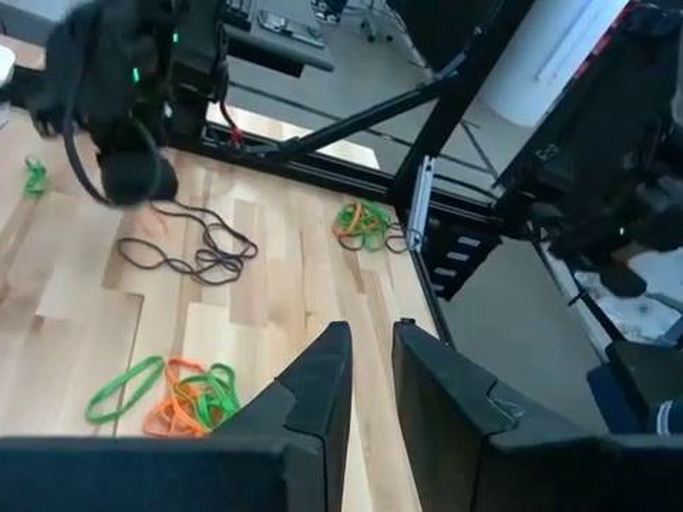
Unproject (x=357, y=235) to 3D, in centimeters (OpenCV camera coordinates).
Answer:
(2.4, -3.1, 69.4)

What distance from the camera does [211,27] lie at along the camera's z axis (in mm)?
566

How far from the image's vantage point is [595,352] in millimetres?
2385

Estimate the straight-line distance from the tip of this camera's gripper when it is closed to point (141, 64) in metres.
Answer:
0.322

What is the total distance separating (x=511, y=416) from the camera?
0.063 m

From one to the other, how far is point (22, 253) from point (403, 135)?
106.95 inches

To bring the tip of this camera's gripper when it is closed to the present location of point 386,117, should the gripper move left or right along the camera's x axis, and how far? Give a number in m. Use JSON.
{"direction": "right", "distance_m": 0.058}

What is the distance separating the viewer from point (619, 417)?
1244 millimetres

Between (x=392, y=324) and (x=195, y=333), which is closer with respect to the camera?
(x=195, y=333)

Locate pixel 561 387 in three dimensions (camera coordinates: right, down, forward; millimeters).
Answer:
(979, 587, 2060)

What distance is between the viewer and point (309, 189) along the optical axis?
73.0cm

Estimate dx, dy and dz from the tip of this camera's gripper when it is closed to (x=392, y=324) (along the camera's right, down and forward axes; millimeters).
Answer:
(56, 67, 476)

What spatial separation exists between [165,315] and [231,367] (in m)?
0.086

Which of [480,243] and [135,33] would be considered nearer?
[135,33]

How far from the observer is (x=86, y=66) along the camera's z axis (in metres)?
0.320

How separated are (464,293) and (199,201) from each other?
6.135 ft

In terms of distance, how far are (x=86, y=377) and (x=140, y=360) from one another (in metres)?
0.046

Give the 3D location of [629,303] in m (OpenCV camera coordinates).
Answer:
(1.404, 0.233, 2.261)

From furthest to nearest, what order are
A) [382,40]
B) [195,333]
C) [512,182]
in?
[382,40]
[512,182]
[195,333]

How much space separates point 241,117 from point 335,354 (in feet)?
2.538

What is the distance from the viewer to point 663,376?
129.8 centimetres

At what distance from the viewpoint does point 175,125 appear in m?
0.649

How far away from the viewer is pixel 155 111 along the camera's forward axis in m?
0.402

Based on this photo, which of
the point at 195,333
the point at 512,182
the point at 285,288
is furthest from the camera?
the point at 512,182

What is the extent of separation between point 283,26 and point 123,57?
80.7 centimetres

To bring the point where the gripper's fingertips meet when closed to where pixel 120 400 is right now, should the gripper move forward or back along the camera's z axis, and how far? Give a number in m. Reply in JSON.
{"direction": "forward", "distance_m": 0.272}

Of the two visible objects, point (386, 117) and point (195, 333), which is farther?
point (386, 117)
